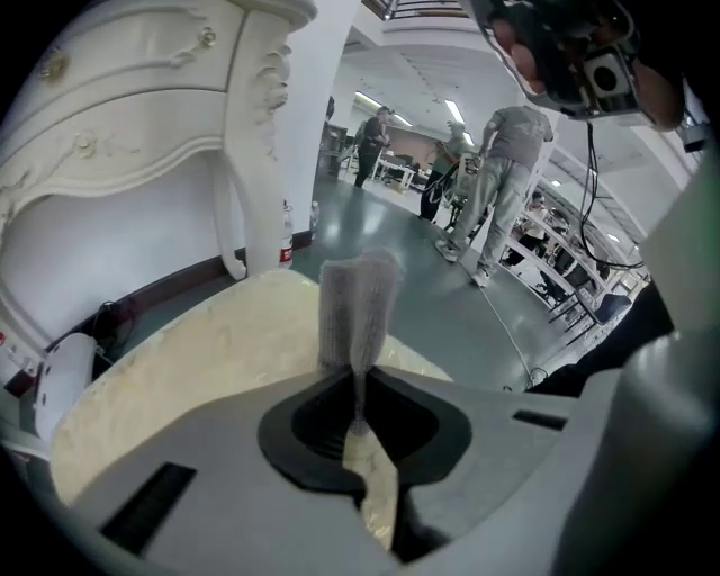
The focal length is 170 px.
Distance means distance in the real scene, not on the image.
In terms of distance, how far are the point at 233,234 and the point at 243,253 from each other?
0.328ft

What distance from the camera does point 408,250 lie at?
123.5 centimetres

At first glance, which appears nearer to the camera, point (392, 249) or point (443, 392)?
point (443, 392)

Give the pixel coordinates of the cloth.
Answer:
(357, 304)

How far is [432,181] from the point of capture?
2045 millimetres

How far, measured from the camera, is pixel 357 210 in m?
1.595

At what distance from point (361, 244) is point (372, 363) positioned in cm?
105.8

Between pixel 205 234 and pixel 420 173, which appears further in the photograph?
pixel 420 173

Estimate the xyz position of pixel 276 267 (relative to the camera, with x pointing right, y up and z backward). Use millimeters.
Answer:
(-164, 38, -319)

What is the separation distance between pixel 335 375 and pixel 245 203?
0.259m

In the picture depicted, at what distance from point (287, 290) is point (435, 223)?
260.4 cm

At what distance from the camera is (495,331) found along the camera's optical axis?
823 millimetres

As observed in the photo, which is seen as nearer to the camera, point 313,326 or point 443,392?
point 443,392

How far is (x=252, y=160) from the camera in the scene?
177 mm

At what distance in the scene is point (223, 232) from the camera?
465 millimetres

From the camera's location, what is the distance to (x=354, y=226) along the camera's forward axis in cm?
129.5

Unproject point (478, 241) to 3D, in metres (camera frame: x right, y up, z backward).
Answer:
(1.547, 0.577, -1.872)

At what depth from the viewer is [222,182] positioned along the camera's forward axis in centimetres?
37.2
